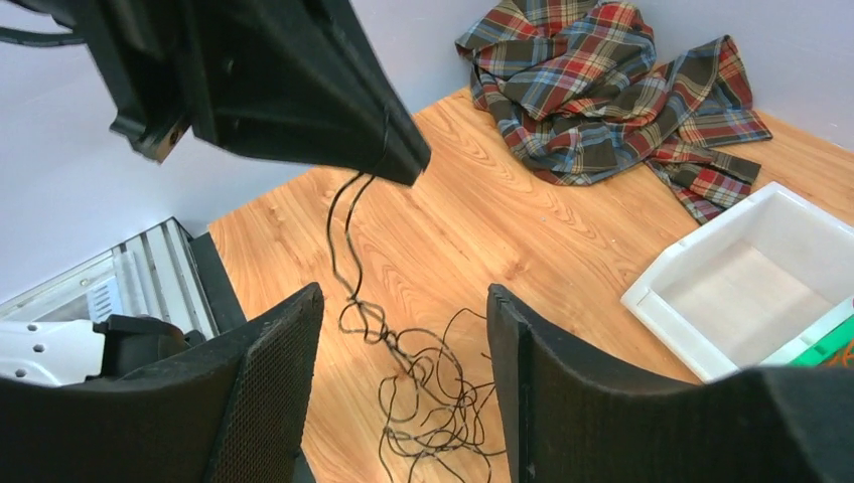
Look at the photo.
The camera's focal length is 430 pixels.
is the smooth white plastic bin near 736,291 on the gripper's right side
yes
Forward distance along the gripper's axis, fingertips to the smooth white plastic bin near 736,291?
approx. 16.0 centimetres
